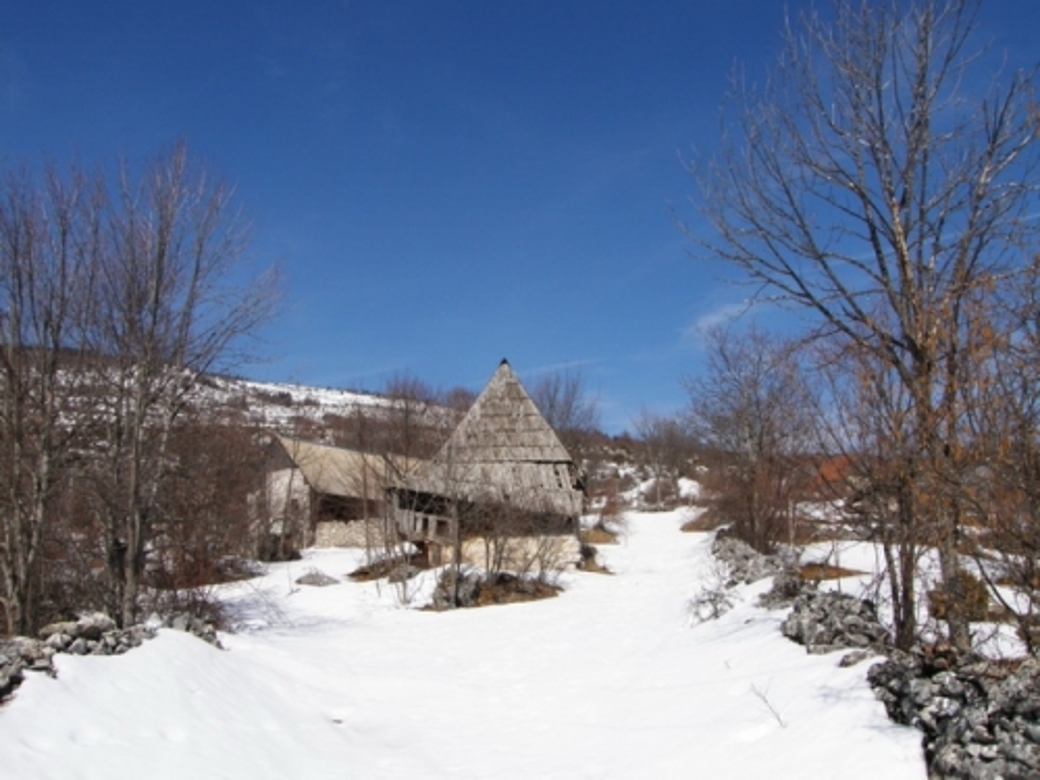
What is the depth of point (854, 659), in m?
6.500
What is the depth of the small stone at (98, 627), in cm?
686.5
